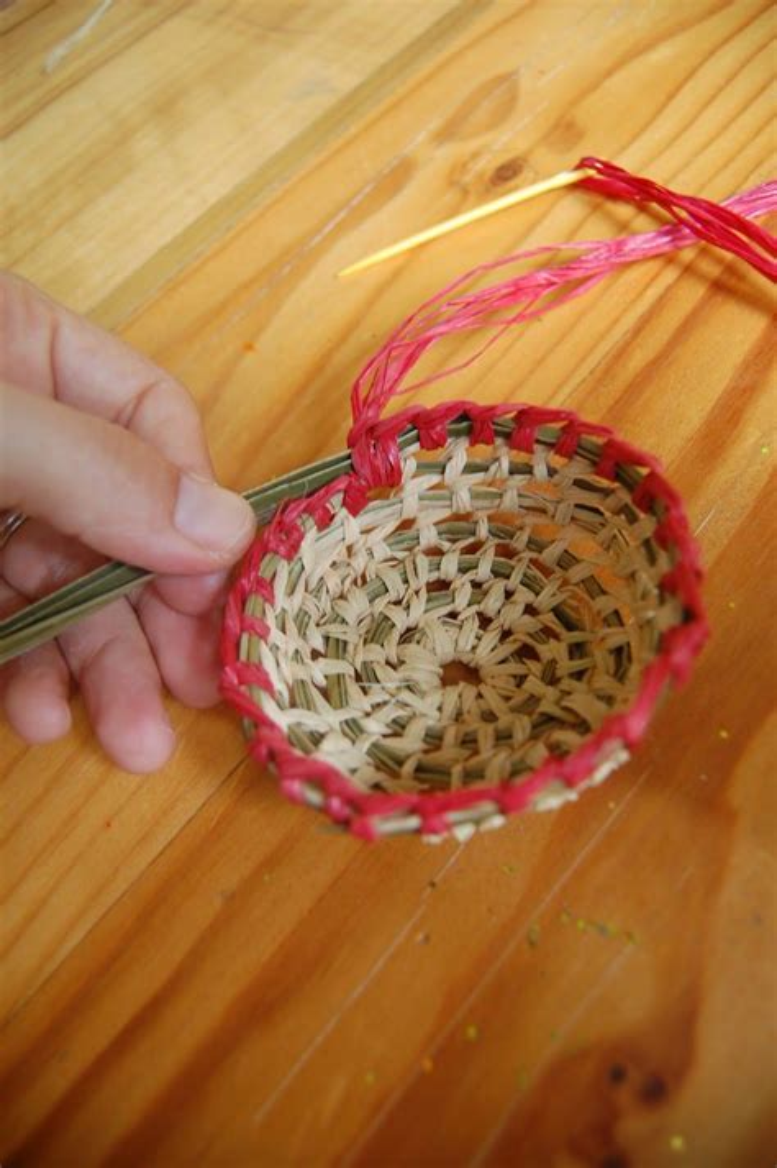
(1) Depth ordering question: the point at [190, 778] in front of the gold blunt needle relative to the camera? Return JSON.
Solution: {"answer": true}
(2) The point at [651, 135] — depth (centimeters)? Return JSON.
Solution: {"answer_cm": 39.3}
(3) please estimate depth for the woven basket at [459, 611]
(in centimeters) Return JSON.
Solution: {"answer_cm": 32.7}
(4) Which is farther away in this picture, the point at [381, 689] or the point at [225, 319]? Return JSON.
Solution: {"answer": "point at [225, 319]"}
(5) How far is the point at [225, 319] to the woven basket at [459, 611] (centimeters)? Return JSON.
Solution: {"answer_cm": 9.7}
